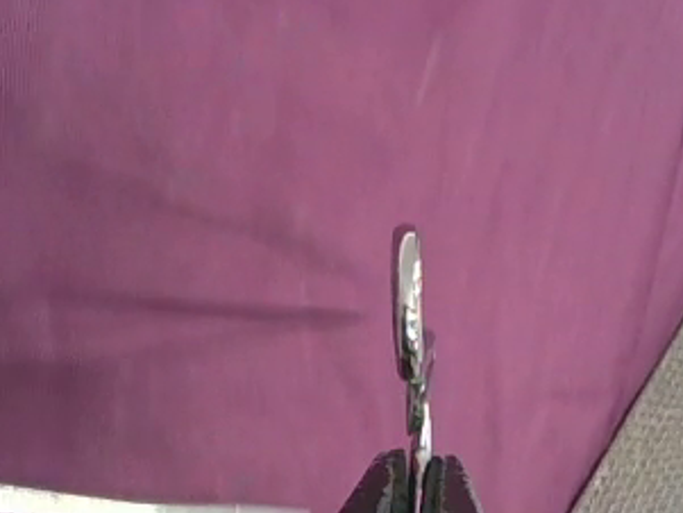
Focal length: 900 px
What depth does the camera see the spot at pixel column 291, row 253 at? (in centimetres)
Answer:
It's 22.6 cm away.
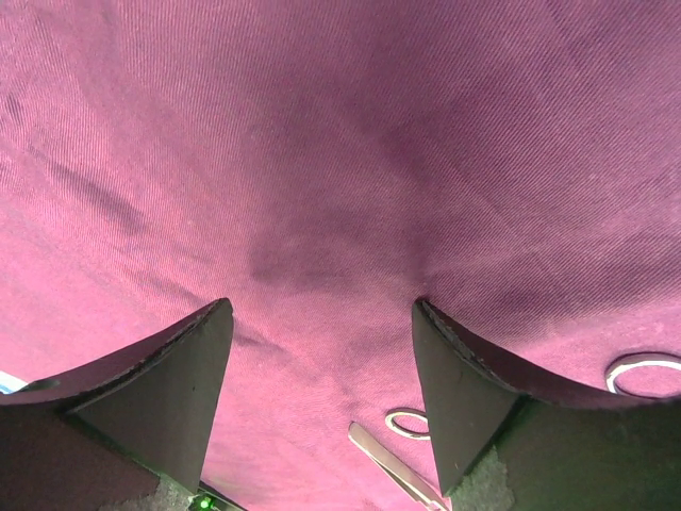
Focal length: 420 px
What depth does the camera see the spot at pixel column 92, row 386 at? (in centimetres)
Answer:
It's 7.3 cm away.
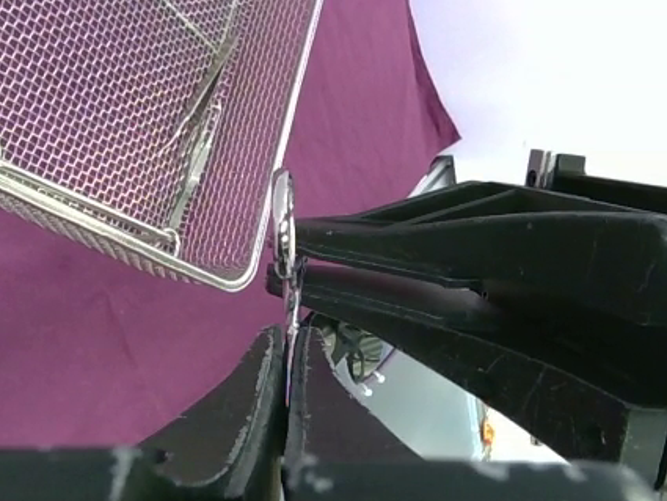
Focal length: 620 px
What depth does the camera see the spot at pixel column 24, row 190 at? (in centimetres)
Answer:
It's 25.2 cm away.
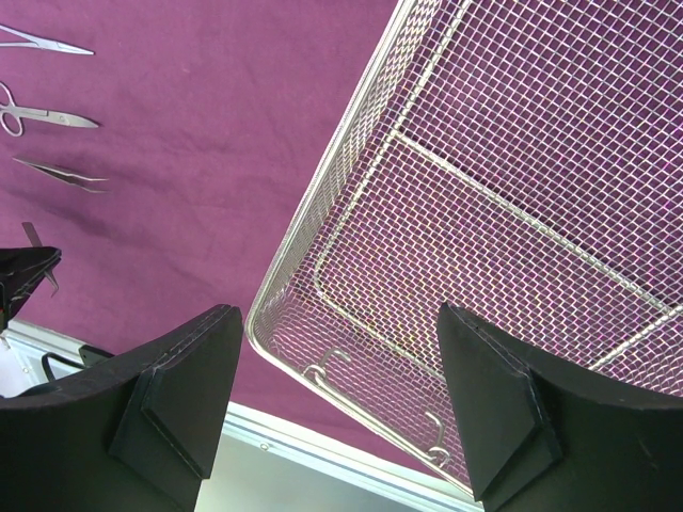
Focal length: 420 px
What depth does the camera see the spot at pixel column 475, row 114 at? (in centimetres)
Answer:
It's 24.9 cm away.
